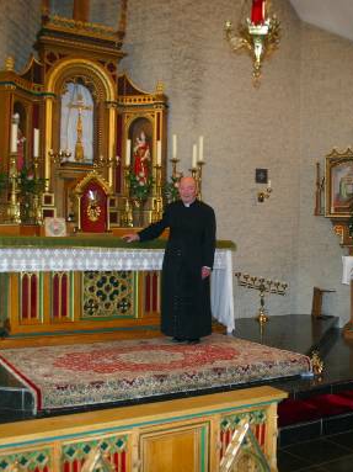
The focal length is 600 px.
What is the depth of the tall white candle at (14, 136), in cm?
732.8
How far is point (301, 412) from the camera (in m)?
5.199
